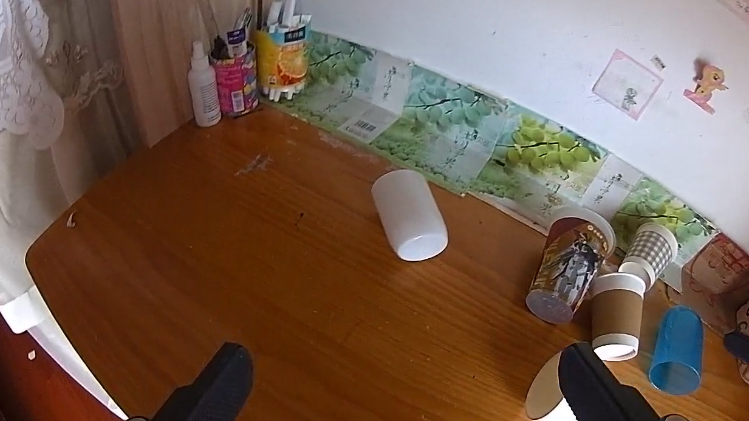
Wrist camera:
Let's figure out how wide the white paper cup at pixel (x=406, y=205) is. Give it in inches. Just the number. 2.4
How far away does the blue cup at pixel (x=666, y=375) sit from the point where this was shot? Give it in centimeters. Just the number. 35.0
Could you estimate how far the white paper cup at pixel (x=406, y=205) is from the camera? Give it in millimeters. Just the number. 377
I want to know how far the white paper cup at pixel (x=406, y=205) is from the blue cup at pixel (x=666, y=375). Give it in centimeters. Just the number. 37.6
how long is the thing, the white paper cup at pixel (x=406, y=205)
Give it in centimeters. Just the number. 9.9
